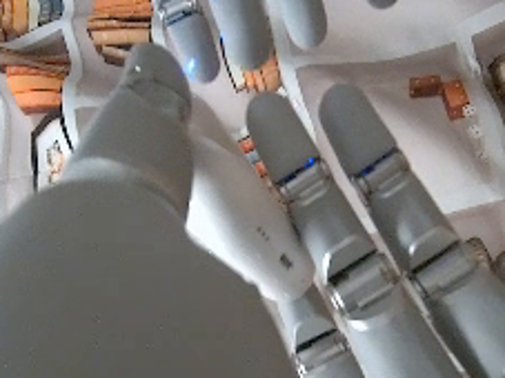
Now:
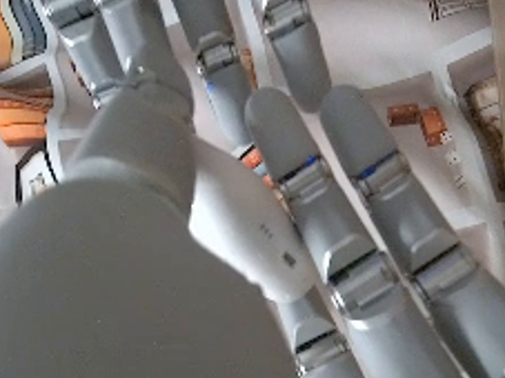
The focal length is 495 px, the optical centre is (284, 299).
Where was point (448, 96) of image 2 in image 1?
[471, 68]
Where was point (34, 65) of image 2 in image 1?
[50, 32]
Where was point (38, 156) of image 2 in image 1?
[55, 123]
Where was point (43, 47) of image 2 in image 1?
[59, 13]
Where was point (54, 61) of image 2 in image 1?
[70, 27]
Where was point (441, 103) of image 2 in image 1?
[464, 75]
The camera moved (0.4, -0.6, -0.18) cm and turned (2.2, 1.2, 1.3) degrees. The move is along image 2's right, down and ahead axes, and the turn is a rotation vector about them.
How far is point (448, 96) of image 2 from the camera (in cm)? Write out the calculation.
Same point in image 1: (471, 68)
Lens distortion: small, but non-square pixels can throw off triangulation
Estimated depth ≈ 54.6 cm
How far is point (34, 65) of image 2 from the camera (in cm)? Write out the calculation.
Same point in image 1: (50, 32)
Lens distortion: small, but non-square pixels can throw off triangulation
Estimated depth ≈ 72.2 cm
